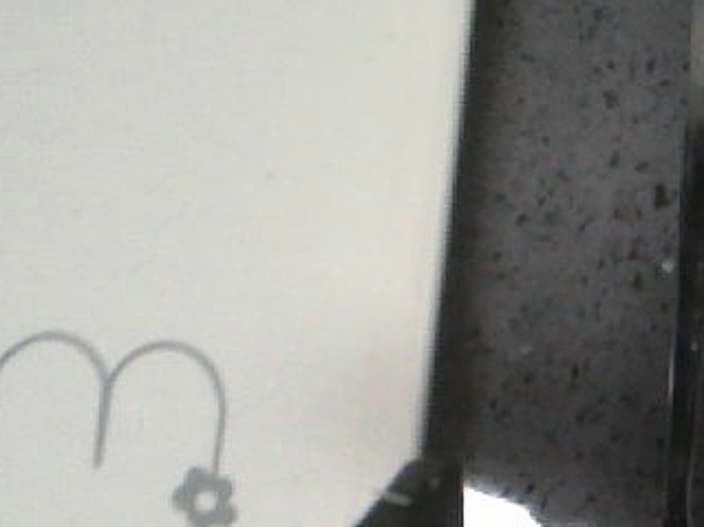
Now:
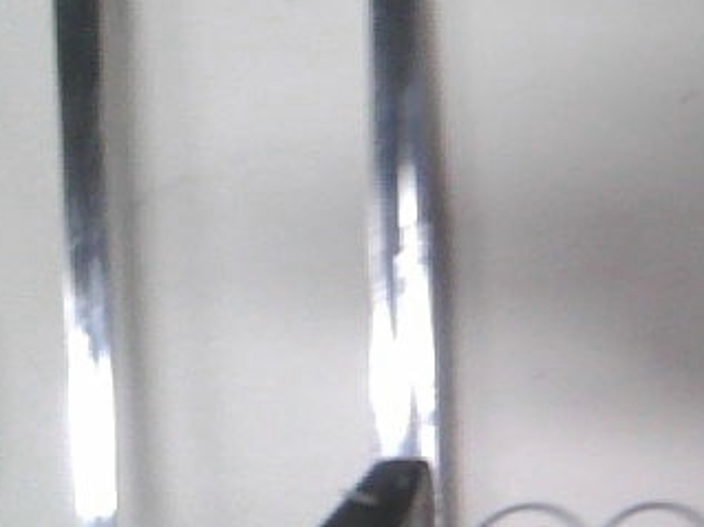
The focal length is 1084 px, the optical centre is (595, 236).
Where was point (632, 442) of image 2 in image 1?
[155, 282]
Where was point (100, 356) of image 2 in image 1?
out of view
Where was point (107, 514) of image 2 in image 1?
out of view
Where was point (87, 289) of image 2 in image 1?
out of view
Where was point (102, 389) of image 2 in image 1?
out of view
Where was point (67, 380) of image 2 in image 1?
out of view
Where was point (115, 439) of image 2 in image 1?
out of view
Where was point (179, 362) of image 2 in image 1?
out of view
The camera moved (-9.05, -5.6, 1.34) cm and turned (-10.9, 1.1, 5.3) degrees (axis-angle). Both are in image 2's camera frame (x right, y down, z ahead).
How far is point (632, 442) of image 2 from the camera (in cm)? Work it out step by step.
Same point in image 1: (155, 282)
Lens distortion: small
Without the rotation = (155, 282) rotated by (10.9, -1.1, -5.3) degrees = (124, 117)
Parallax in x = 124 − 632 = -508 px
Pixels from centre = 124 − 595 = -471 px
Depth = (focal length × move right − pixels from centre × move ahead) ÷ parallax = (1084 × (-9.05) − (-471) × 1.34) ÷ (-508) = (-9810.2 − (-631.14)) ÷ (-508) = -9179.06 ÷ (-508) = 18.1 cm
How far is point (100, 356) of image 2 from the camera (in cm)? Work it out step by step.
Same point in image 1: out of view, so can't triangulate
Estimated depth ≈ 18.3 cm
